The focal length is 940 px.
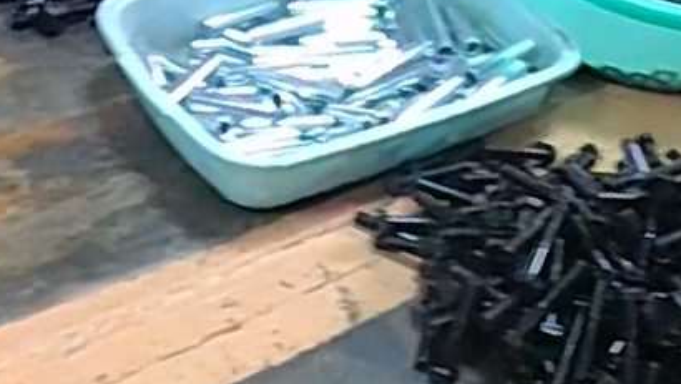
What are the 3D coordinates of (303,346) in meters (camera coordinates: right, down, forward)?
(-0.022, 0.091, 0.549)

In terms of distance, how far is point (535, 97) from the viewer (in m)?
0.716

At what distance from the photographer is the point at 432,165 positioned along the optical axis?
688 millimetres

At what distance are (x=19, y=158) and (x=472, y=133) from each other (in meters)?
0.327

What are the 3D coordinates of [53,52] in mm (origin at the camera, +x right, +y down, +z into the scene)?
(-237, -115, 779)

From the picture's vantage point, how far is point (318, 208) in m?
0.651

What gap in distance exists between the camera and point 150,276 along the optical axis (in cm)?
58.4

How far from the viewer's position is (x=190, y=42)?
30.44 inches

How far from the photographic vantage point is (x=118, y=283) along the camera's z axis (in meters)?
0.577

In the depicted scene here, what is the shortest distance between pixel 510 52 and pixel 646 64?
11.8cm

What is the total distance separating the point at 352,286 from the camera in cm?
59.6

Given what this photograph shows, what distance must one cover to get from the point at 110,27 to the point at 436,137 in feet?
0.811

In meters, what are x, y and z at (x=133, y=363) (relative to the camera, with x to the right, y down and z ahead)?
(-0.118, 0.098, 0.527)

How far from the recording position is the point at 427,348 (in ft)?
1.794

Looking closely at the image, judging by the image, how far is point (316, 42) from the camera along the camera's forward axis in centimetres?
76.7
